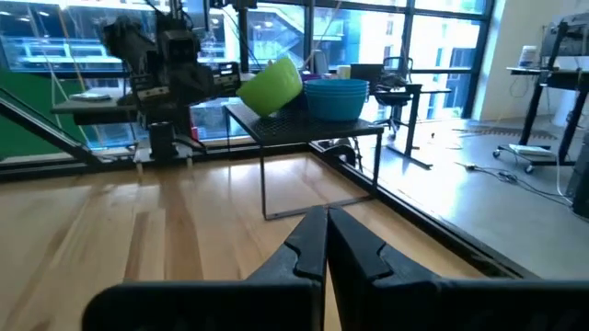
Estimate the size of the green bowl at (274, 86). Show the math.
True size ≈ 11.5 cm
Edge pixels: (248, 106), (297, 70)
Size in pixels = √((297 − 248)² + (106 − 70)²) = 61 px
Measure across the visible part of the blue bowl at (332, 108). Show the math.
True size ≈ 10.0 cm
Edge pixels: (308, 108), (363, 105)
Size in pixels = √((363 − 308)² + (108 − 105)²) = 55 px
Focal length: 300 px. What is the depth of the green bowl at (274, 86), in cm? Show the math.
Depth = focal length × true size ÷ size in pixels = 300 × 11.5 ÷ 61 = 56.6 cm
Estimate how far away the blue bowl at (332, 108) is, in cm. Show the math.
Depth = focal length × true size ÷ size in pixels = 300 × 10.0 ÷ 55 = 54.5 cm
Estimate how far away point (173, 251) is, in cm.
40.5
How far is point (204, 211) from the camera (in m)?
0.509
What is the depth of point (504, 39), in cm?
460.2
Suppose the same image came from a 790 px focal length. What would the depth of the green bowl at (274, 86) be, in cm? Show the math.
Depth = focal length × true size ÷ size in pixels = 790 × 11.5 ÷ 61 = 148.9 cm
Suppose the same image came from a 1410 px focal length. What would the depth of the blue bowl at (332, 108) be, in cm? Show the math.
Depth = focal length × true size ÷ size in pixels = 1410 × 10.0 ÷ 55 = 256.4 cm
